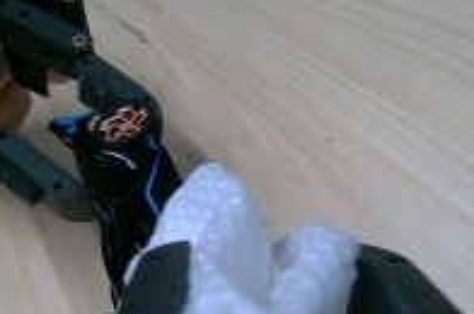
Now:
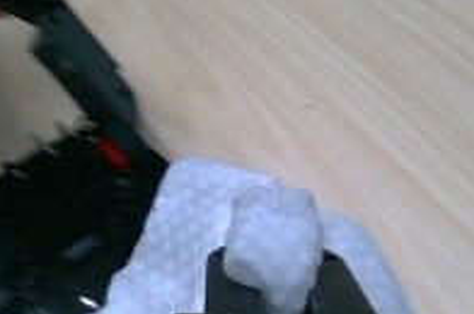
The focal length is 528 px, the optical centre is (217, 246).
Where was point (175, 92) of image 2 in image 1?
[219, 147]
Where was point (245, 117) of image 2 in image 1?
[276, 157]
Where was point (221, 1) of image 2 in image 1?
[256, 65]
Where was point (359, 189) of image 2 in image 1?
[374, 202]
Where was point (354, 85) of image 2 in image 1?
[371, 113]
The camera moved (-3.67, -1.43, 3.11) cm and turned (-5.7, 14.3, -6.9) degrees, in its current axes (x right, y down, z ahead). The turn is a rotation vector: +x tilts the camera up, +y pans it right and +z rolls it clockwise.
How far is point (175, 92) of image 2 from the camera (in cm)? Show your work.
Match in image 1: (219, 147)
Lens distortion: small
Without the rotation = (219, 147) rotated by (5.7, -14.3, 6.9) degrees = (99, 80)
Disparity in x = 99 - 175 = -76 px
Pixels from centre = 99 - 217 = -118 px
Depth = (focal length · move right - pixels from centre · move ahead) / disparity = (528 · (-3.67) - (-118) · 3.11) / (-76) = (-1937.76 - (-366.98)) / (-76) = -1570.78 / (-76) = 20.7 cm
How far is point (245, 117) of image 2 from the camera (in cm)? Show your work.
Match in image 1: (276, 157)
Lens distortion: small
Without the rotation = (276, 157) rotated by (5.7, -14.3, 6.9) degrees = (157, 102)
Disparity in x = 157 - 245 = -88 px
Pixels from centre = 157 - 217 = -60 px
Depth = (focal length · move right - pixels from centre · move ahead) / disparity = (528 · (-3.67) - (-60) · 3.11) / (-88) = (-1937.76 - (-186.6)) / (-88) = -1751.16 / (-88) = 19.9 cm
